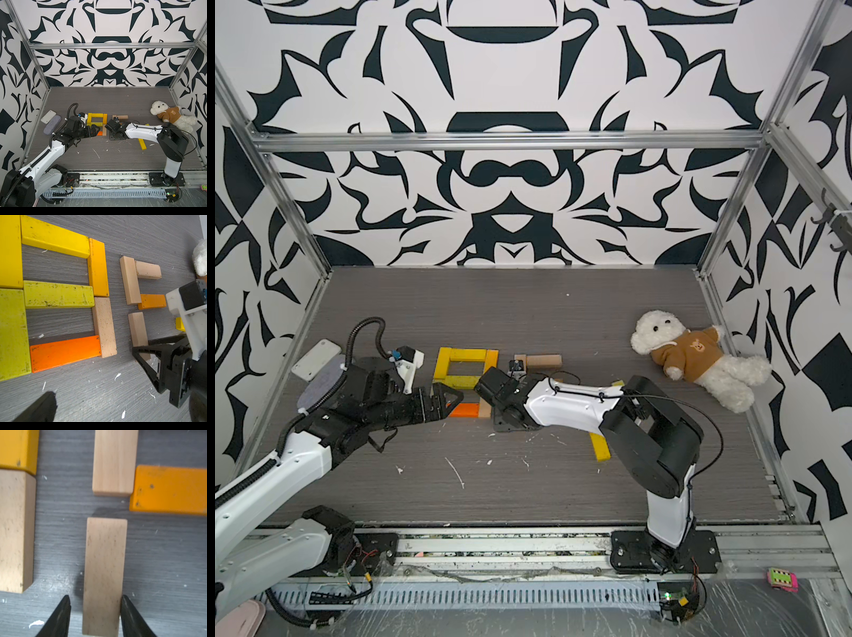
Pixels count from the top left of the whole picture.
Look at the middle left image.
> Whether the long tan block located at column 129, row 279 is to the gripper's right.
yes
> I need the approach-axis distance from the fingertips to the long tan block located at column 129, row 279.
about 21.6cm
